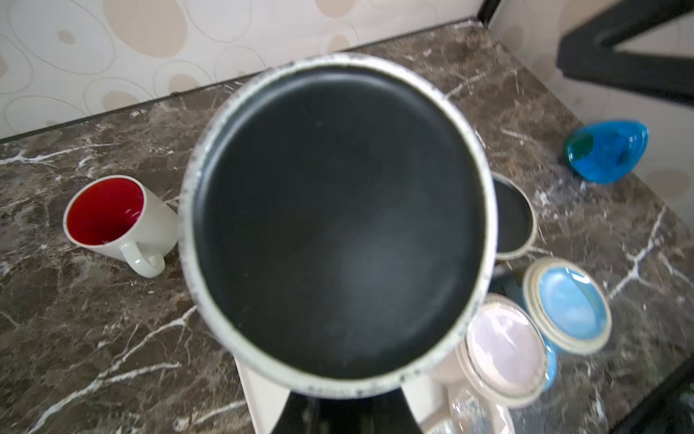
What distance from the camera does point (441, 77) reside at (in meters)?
0.522

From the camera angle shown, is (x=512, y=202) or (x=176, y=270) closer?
(x=512, y=202)

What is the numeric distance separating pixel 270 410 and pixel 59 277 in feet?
1.058

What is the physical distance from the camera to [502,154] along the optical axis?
0.451 m

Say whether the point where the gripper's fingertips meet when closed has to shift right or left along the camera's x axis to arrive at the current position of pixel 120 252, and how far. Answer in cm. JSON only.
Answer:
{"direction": "left", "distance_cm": 25.6}

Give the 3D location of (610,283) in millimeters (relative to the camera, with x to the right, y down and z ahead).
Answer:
(403, 92, 366)

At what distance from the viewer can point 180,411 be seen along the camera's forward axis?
273mm

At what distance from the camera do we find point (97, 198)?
29.4 cm

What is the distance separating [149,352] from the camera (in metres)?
0.293

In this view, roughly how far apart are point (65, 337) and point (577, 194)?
0.781m

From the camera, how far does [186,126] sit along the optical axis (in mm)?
427

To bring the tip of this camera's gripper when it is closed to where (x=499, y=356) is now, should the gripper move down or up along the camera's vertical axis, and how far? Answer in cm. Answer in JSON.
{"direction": "down", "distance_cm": 6.1}

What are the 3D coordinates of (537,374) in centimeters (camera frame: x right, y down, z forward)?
(16.3, 12.3, 20.4)

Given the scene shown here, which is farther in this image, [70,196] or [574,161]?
[574,161]

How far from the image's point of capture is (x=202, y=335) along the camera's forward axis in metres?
0.304

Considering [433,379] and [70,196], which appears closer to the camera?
[433,379]

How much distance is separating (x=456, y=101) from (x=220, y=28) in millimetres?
467

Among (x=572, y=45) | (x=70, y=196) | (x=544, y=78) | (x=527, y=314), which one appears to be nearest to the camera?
(x=572, y=45)

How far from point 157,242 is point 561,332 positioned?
448 millimetres

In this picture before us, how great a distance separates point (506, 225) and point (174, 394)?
416 mm

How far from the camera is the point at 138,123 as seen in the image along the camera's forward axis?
422 mm

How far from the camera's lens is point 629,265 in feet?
1.244

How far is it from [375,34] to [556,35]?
16.22 inches

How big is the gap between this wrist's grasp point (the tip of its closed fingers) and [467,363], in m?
0.167

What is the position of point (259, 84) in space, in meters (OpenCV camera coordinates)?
(-0.022, -0.032, 0.063)

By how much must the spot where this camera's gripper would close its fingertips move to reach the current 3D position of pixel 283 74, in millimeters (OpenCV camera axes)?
(-15, -86, -30)

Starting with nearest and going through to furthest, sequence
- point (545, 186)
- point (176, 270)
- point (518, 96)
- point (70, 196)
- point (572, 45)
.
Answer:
1. point (572, 45)
2. point (176, 270)
3. point (70, 196)
4. point (545, 186)
5. point (518, 96)
